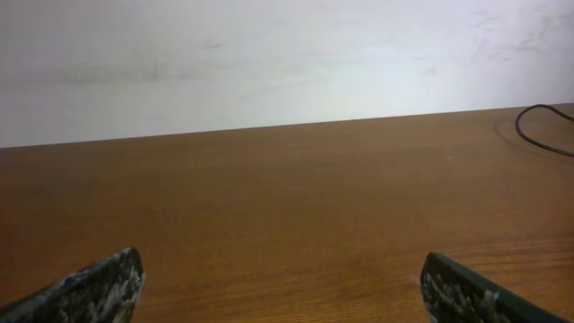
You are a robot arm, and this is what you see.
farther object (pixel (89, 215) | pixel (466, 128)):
pixel (466, 128)
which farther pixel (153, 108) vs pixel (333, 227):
pixel (153, 108)
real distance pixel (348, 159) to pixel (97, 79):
48cm
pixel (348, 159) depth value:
50cm
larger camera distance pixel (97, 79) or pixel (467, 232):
pixel (97, 79)
